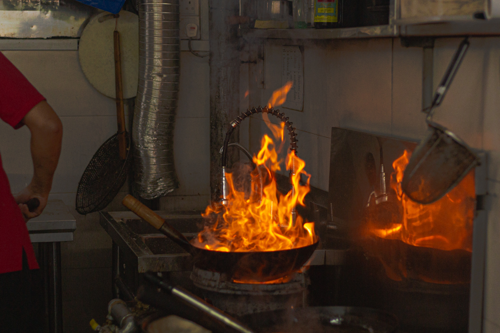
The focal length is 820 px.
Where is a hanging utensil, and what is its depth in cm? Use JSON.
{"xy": [106, 158], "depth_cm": 325.4}
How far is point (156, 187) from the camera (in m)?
3.182
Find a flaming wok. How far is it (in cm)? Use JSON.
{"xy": [231, 260], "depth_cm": 204.6}
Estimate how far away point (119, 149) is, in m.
3.254
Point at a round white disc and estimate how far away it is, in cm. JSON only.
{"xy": [105, 53], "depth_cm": 324.3}
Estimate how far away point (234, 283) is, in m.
2.070
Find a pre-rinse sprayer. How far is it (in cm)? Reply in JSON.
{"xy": [237, 124], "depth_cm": 240.4}
